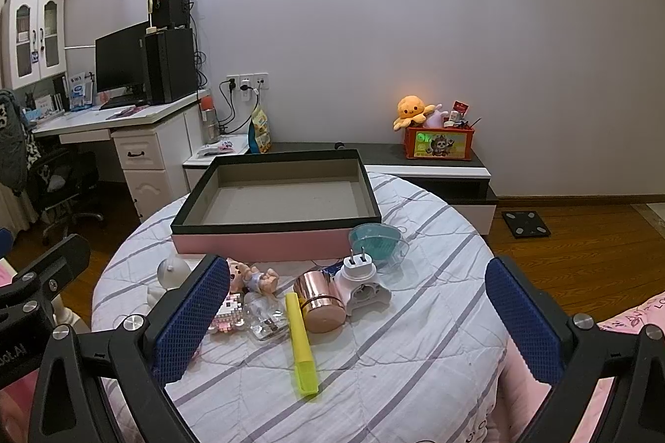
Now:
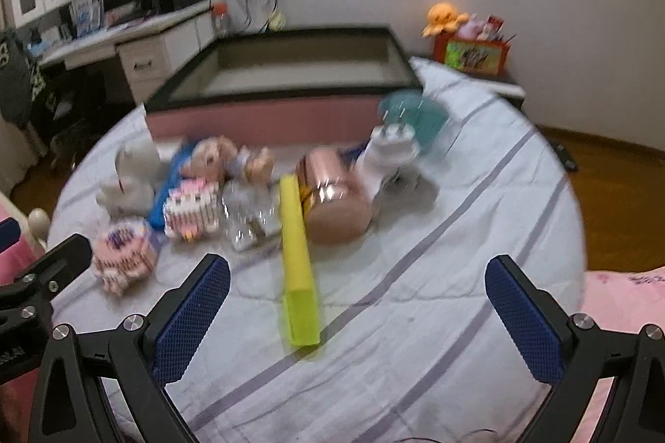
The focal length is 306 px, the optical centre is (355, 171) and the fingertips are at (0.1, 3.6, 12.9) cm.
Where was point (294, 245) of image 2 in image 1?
[298, 334]
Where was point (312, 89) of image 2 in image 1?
[299, 222]
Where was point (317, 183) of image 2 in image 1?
[310, 296]
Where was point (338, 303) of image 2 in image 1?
[328, 369]
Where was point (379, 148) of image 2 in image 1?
[349, 270]
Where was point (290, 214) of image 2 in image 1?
[294, 315]
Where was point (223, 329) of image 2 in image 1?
[256, 386]
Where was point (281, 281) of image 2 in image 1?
[291, 357]
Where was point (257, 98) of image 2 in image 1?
[261, 230]
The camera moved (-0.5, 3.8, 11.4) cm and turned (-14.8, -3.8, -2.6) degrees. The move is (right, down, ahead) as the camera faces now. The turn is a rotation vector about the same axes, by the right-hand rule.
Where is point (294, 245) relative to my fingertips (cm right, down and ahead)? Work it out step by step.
Match in image 1: (298, 334)
Lens distortion: too large to triangulate
Depth ≈ 16.5 cm
Right of the camera ≈ -3.4 cm
Down from the camera ≈ 4.1 cm
From the fingertips = (right, down, depth) - fingertips = (-3.4, 4.1, 16.5) - (0.1, 3.6, 12.9) = (-3.5, 0.5, 3.6) cm
Between the fingers? no
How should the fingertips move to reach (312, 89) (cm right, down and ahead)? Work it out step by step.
Match in image 1: (299, 222)
Lens distortion: too large to triangulate
Depth ≈ 25.6 cm
Right of the camera ≈ -3.7 cm
Down from the camera ≈ -7.1 cm
From the fingertips = (right, down, depth) - fingertips = (-3.7, -7.1, 25.6) - (0.1, 3.6, 12.9) = (-3.8, -10.7, 12.7) cm
Between the fingers? no
